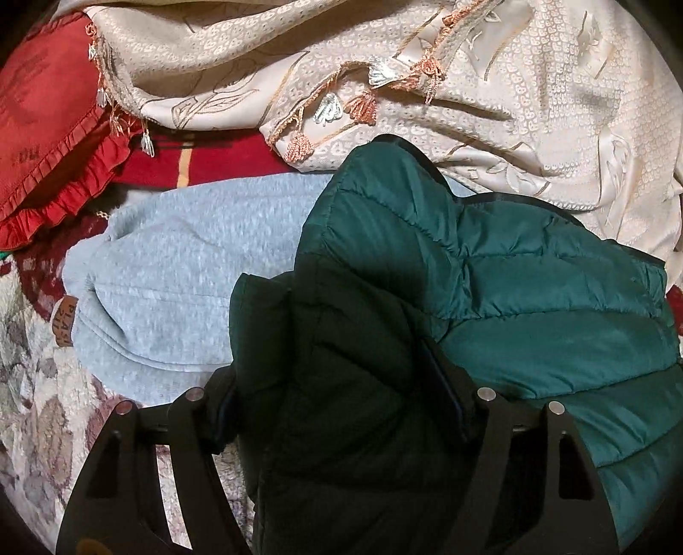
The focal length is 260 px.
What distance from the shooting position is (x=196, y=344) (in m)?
0.13

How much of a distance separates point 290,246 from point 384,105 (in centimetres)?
13.6

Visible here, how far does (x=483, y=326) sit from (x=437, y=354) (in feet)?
0.17

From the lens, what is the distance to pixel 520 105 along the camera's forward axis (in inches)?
6.95

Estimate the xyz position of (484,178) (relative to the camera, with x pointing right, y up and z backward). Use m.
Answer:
(0.128, 0.090, -0.194)

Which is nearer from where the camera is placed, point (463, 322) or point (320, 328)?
point (320, 328)

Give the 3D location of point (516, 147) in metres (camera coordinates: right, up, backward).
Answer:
(0.165, 0.123, -0.181)

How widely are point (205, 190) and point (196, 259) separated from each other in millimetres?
71

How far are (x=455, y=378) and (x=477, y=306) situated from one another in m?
0.07

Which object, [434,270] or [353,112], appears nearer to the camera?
[434,270]

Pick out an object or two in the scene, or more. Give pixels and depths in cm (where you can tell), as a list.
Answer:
- red ruffled cushion (47,128)
- light grey sweatshirt (183,273): 14.4 cm
- dark green quilted puffer jacket (533,299): 13.1 cm

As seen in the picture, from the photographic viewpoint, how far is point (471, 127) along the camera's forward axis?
0.18 meters

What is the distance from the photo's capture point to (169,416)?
0.06 m

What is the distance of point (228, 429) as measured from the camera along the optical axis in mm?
70

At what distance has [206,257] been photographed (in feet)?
0.49

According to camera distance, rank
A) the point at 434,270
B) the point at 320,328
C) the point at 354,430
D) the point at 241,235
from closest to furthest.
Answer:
the point at 354,430 → the point at 320,328 → the point at 434,270 → the point at 241,235

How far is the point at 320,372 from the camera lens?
0.09 m

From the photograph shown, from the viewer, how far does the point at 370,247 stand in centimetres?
12.5
